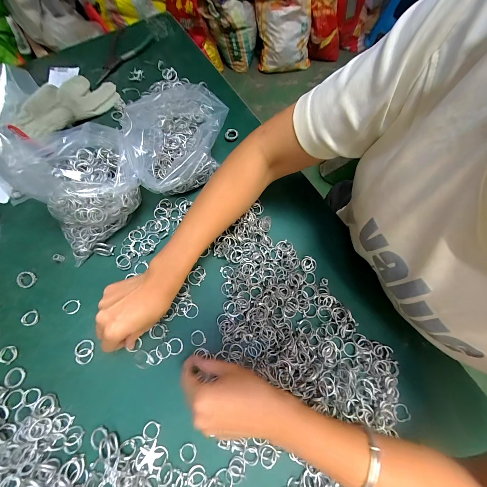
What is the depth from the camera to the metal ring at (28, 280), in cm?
33.8
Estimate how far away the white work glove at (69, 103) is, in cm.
40.9
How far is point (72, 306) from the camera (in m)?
0.33
